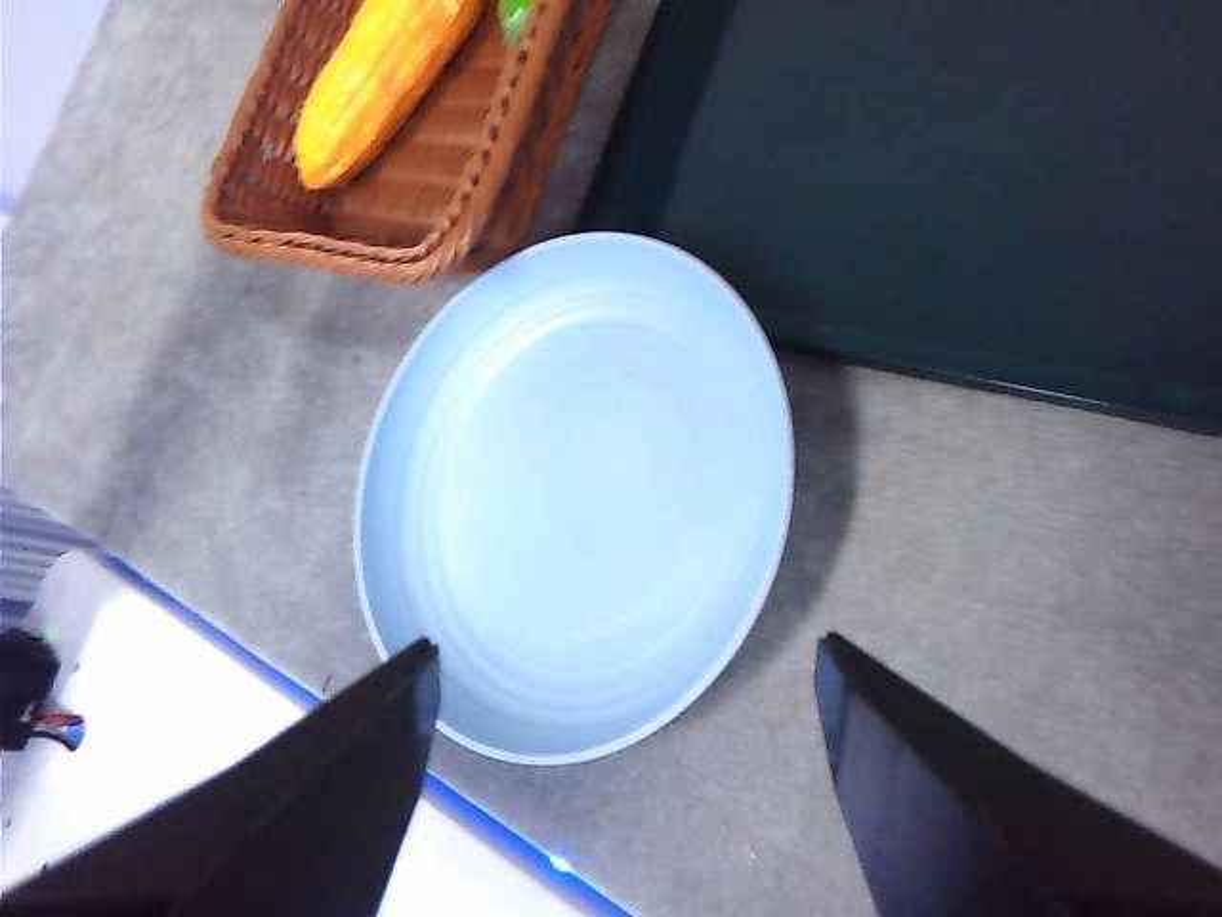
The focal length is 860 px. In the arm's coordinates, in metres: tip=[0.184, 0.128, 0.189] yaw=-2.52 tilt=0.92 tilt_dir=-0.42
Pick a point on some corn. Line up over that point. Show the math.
Corn: at (396, 46)
Where the gripper would land: (938, 739)
Gap right in the image ≈ -0.198 m
Gap up in the image ≈ 0.319 m
Image right, in the arm's axes = (cos(yaw), sin(yaw)) = (cos(-2.52), sin(-2.52)) = (-0.813, -0.582)
Image up, in the arm's axes = (-sin(yaw), cos(yaw)) = (0.582, -0.813)
Move = gap right × image right + gap up × image up = -0.198 × (-0.813, -0.582) + 0.319 × (0.582, -0.813) = (0.347, -0.144) m
New position = tip + move = (0.184, 0.128) + (0.347, -0.144) = (0.531, -0.016) m
Distance to move = √(0.347² + (-0.144)²) = 0.376 m
Lined up before moving (within 0.02 m)? 0.376 ≥ 0.02, so no
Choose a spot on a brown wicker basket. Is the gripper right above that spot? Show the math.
Brown wicker basket: at (455, 220)
Where the gripper would land: (938, 739)
Gap right in the image ≈ -0.143 m
Gap up in the image ≈ 0.194 m
Image right, in the arm's axes = (cos(yaw), sin(yaw)) = (cos(-2.52), sin(-2.52)) = (-0.813, -0.582)
Image up, in the arm's axes = (-sin(yaw), cos(yaw)) = (0.582, -0.813)
Move = gap right × image right + gap up × image up = -0.143 × (-0.813, -0.582) + 0.194 × (0.582, -0.813) = (0.229, -0.074) m
New position = tip + move = (0.184, 0.128) + (0.229, -0.074) = (0.413, 0.054) m
Distance to move = √(0.229² + (-0.074)²) = 0.241 m
Lined up (within 0.02 m)? 0.241 ≥ 0.02, so no
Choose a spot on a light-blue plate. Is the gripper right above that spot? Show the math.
Light-blue plate: at (575, 495)
Where the gripper would land: (938, 739)
Gap right in the image ≈ -0.129 m
Gap up in the image ≈ 0.096 m
Image right, in the arm's axes = (cos(yaw), sin(yaw)) = (cos(-2.52), sin(-2.52)) = (-0.813, -0.582)
Image up, in the arm's axes = (-sin(yaw), cos(yaw)) = (0.582, -0.813)
Move = gap right × image right + gap up × image up = -0.129 × (-0.813, -0.582) + 0.096 × (0.582, -0.813) = (0.161, -0.003) m
New position = tip + move = (0.184, 0.128) + (0.161, -0.003) = (0.345, 0.125) m
Distance to move = √(0.161² + (-0.003)²) = 0.161 m
Lined up (within 0.02 m)? 0.161 ≥ 0.02, so no
